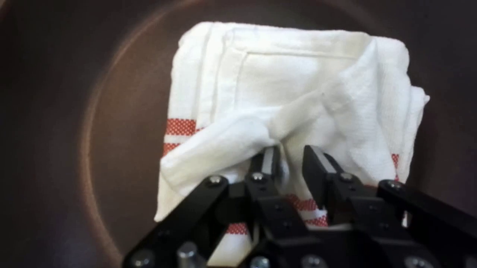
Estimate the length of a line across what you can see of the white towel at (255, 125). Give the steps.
Physical size ≈ 14.5 cm
Edges: (167, 120), (415, 136)
Size in the image = √((415 - 167)² + (136 - 120)²) = 249 px
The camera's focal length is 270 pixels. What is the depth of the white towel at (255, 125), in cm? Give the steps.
Depth = focal length · physical size / size in the image = 270 · 14.5 / 249 = 15.7 cm
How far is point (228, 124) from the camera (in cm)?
15.0
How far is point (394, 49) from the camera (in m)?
0.160
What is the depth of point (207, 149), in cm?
14.8
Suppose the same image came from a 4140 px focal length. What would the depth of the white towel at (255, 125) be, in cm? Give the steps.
Depth = focal length · physical size / size in the image = 4140 · 14.5 / 249 = 241.1 cm
